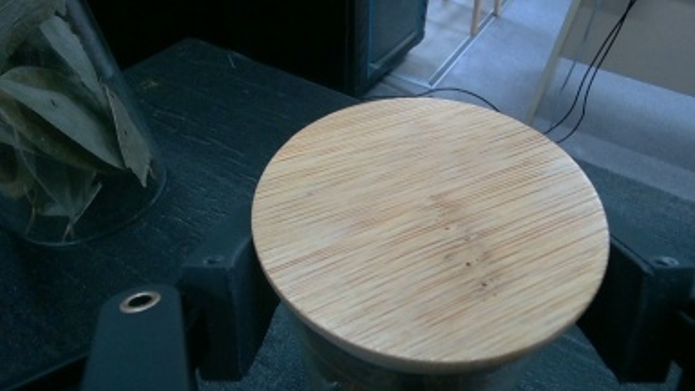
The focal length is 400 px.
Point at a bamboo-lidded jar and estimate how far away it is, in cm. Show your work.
Location: (429, 232)
Edges: (256, 196), (603, 271)
Apparent span = √((603 - 256)² + (271 - 196)²) = 355 px
True span ≈ 6.4 cm
Depth = focal length · true span / apparent span = 400 · 6.4 / 355 = 7.2 cm
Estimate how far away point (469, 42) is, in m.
2.03
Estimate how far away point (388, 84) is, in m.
1.73
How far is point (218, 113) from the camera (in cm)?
22.1
